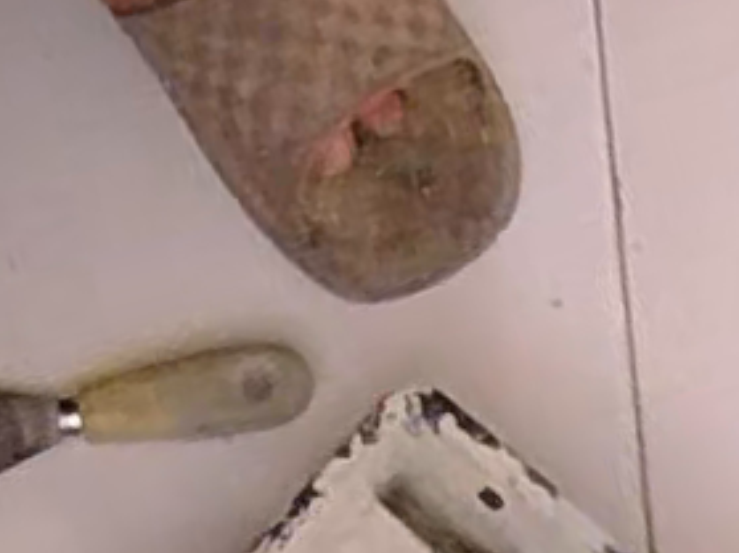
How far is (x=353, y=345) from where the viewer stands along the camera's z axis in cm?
57.7

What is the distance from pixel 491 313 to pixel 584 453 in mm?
62

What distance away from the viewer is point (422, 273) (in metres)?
0.571

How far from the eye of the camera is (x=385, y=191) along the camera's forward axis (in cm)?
57.5

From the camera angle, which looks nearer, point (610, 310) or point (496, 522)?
point (496, 522)

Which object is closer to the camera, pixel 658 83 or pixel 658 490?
pixel 658 490

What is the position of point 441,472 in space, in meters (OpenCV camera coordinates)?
(0.024, 0.065, 0.522)

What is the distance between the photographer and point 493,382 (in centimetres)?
57.9

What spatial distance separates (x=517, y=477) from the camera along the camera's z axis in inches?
19.63

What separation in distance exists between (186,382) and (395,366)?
0.263 feet

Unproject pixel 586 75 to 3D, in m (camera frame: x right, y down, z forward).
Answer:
(0.086, -0.080, 0.622)

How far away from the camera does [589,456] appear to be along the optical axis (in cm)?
57.0

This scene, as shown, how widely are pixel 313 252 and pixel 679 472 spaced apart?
15.2cm

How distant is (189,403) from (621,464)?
0.157 meters

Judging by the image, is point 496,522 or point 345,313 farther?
point 345,313

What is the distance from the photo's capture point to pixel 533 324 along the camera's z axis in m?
0.589

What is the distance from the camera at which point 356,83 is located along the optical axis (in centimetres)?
56.5

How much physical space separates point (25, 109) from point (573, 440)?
0.803ft

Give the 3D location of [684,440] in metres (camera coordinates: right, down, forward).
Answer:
(0.113, 0.059, 0.570)

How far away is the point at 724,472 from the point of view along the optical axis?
1.849ft

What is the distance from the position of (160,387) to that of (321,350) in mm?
65
